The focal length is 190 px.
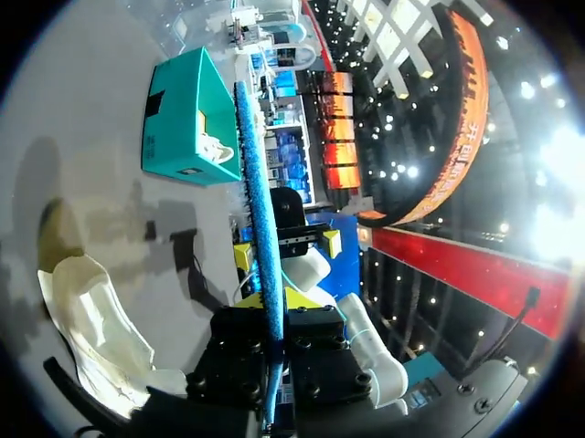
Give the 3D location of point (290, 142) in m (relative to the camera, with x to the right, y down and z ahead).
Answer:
(0.147, -2.808, 6.812)

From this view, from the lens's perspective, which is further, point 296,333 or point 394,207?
point 394,207

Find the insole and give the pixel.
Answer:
(254, 192)

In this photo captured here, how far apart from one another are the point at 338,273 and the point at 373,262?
18.201ft

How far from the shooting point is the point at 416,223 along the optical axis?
4915mm

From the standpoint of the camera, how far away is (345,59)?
222.34 inches

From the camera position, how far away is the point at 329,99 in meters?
6.485

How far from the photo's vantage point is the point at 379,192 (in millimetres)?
6560

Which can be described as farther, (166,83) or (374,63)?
(374,63)

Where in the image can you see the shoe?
[92, 315]

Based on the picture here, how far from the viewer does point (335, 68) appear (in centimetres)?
598.1

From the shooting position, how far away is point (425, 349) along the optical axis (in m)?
3.821

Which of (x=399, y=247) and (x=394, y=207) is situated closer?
(x=399, y=247)

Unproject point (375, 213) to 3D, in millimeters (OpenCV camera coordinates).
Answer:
(3181, -157, 6421)

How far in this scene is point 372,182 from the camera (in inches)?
267.22

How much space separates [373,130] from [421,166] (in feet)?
8.700

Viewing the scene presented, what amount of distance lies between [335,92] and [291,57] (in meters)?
2.504

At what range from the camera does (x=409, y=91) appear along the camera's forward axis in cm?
397.1

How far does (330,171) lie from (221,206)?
665.2 cm
